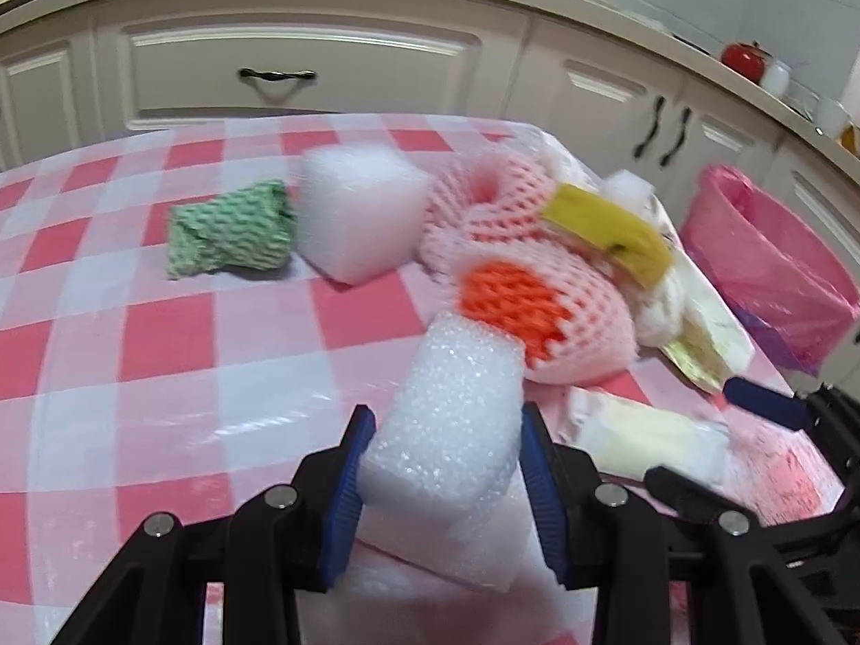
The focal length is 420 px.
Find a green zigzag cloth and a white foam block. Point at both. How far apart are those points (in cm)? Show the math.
Green zigzag cloth: at (244, 227), depth ≈ 21.2 cm
White foam block: at (363, 196), depth ≈ 20.4 cm
Offset across the image ≈ 7.1 cm
Depth offset = 21.2 - 20.4 = 0.8 cm
Distance = √(offset across the image² + depth offset²) = √(7.1² + 0.8²) = 7.1 cm
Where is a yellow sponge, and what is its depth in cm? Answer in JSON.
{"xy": [610, 233], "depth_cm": 18.3}
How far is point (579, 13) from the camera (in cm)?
48.2
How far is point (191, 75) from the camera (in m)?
0.522
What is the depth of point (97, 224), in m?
0.237
